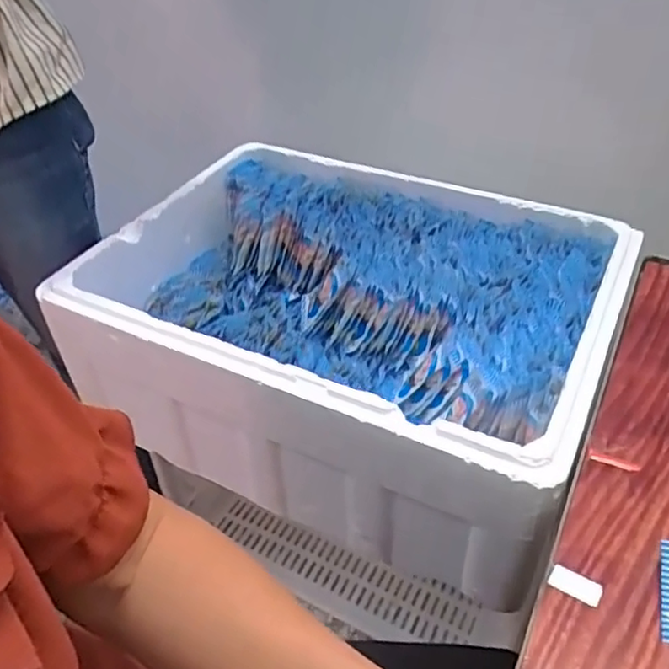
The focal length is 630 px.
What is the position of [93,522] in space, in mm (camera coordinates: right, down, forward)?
(-120, 93, 312)

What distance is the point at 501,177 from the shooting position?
2.422ft

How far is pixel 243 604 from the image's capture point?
0.32 meters

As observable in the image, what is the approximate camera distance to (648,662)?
38.6 cm

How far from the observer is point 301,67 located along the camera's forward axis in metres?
0.85

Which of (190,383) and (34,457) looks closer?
(34,457)

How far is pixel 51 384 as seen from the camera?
31.2cm

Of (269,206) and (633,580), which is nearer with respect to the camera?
(633,580)

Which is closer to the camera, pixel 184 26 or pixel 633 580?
pixel 633 580

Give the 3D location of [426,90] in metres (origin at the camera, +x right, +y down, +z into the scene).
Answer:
(0.090, -0.237, 0.611)

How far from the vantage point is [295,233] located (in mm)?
819

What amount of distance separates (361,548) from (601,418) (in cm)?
27.7

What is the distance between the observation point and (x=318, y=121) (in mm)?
899

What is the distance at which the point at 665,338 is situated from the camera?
2.027 feet

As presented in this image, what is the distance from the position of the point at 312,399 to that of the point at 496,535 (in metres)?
0.20

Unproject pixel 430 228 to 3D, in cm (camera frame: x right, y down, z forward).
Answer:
(12.4, -13.6, 80.8)

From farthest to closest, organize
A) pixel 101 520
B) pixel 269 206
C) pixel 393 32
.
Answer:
pixel 269 206, pixel 393 32, pixel 101 520

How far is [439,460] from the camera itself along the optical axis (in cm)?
51.9

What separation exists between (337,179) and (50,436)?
0.66m

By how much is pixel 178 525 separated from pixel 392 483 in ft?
0.83

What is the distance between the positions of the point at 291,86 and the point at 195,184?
0.20 metres

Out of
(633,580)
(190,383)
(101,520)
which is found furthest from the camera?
(190,383)

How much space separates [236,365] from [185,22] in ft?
2.41
